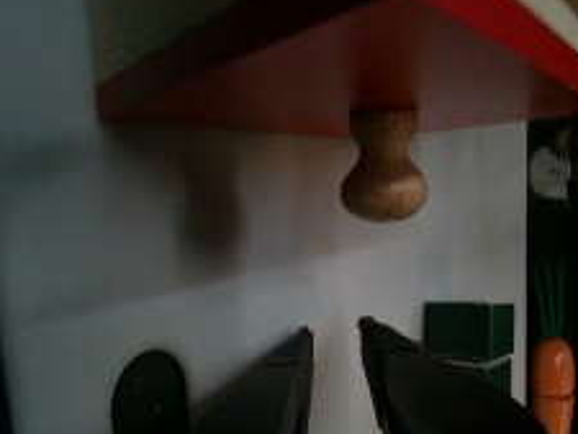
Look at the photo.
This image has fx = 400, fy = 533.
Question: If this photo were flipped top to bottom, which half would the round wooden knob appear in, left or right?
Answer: Right

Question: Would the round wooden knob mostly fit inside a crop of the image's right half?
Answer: Yes

